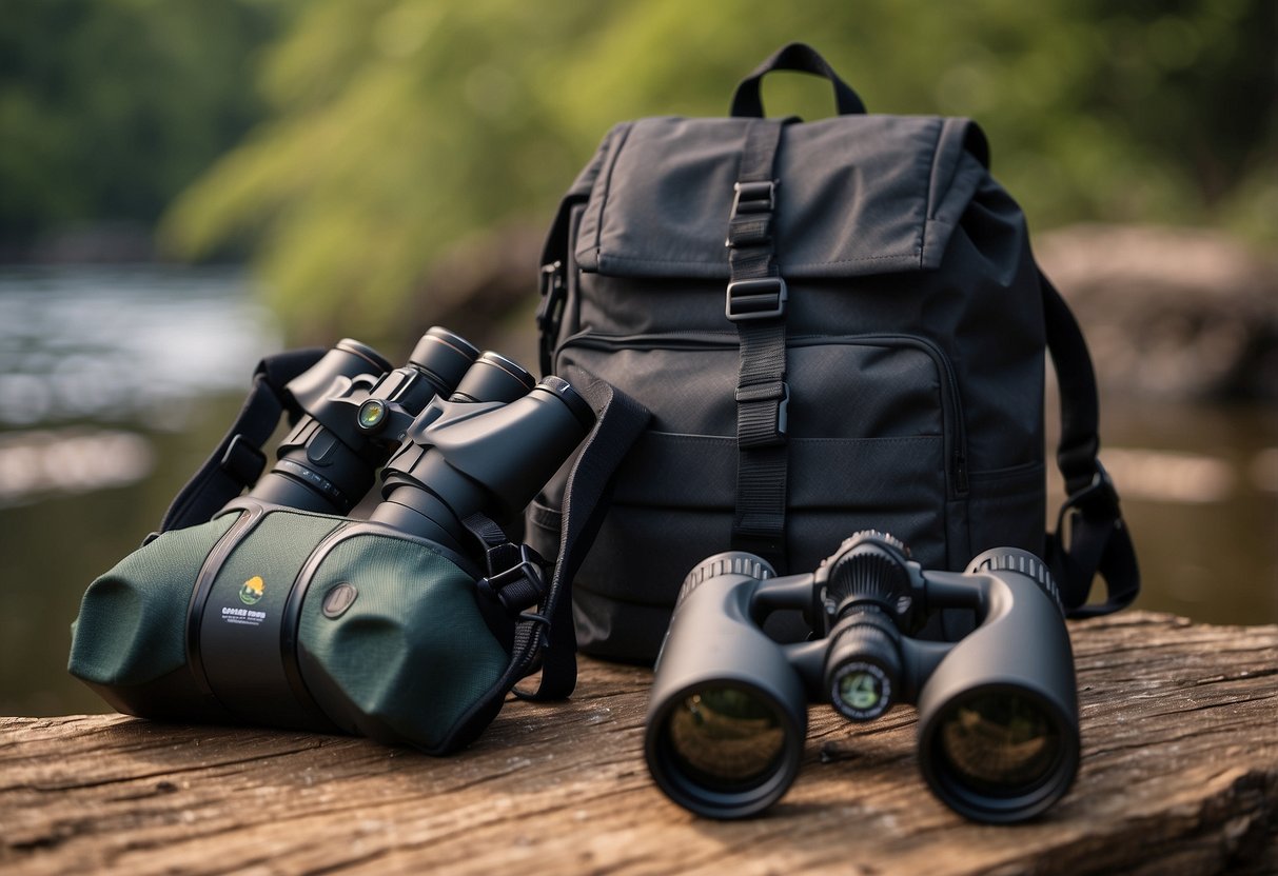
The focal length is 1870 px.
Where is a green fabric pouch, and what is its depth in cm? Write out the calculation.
Pixel: (346, 614)
Endpoints: (70, 660), (570, 579)
Apparent span = sqrt((570 - 70)**2 + (660 - 579)**2) = 507 px
Physical span ~ 22.4 cm
Depth = focal length * physical span / apparent span = 1870 * 22.4 / 507 = 82.6 cm
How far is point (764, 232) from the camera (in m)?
0.96
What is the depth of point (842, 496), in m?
0.93
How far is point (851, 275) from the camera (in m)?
0.94
